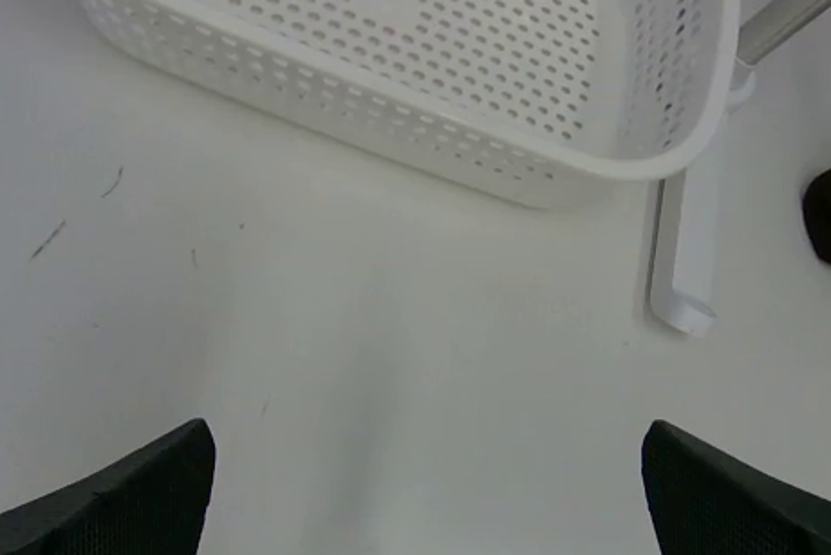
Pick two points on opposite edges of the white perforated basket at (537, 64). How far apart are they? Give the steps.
Physical span ≈ 29.8 cm
Edge pixels: (150, 64), (730, 64)
Apparent span = 730 − 150 = 580 px
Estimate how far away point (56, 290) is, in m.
0.321
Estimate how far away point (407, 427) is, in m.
0.352
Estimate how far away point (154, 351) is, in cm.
32.6
